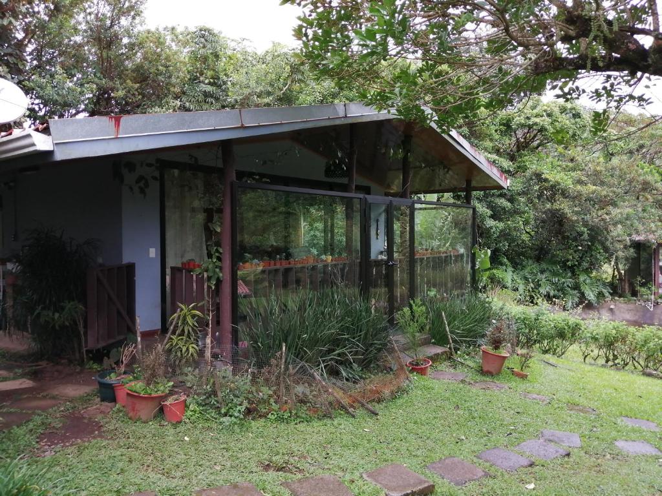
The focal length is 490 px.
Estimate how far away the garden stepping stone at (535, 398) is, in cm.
533.2
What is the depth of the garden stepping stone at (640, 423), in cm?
462.9
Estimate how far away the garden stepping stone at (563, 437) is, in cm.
415.6
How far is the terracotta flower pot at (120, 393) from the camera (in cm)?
430.5
